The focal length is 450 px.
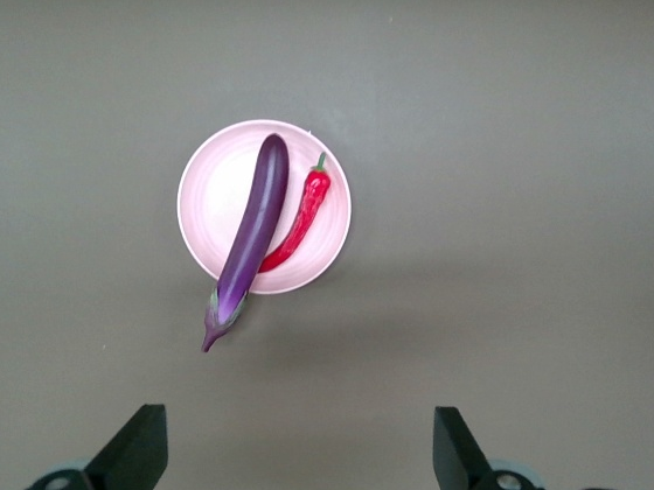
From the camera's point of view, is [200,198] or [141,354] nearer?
[200,198]

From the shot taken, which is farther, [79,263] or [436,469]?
[79,263]

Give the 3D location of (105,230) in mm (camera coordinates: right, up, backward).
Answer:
(-266, 18, -545)

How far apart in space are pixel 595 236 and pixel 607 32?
9.33 inches

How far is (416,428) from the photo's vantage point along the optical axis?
1.875 ft

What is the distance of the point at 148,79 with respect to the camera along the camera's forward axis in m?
0.524

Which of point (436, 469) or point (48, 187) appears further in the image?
point (48, 187)

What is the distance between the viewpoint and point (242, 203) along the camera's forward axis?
0.535 m

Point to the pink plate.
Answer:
(204, 181)

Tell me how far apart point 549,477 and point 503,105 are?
18.72 inches

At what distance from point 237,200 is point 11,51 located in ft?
1.017

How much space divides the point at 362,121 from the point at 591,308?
36.3cm

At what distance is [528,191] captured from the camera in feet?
1.762

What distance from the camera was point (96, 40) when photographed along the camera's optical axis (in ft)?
1.701

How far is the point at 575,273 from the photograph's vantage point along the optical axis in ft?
1.796

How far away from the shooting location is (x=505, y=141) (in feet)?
1.741

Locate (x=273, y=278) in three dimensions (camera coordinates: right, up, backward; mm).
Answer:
(-62, -39, -533)

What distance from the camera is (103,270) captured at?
21.68 inches
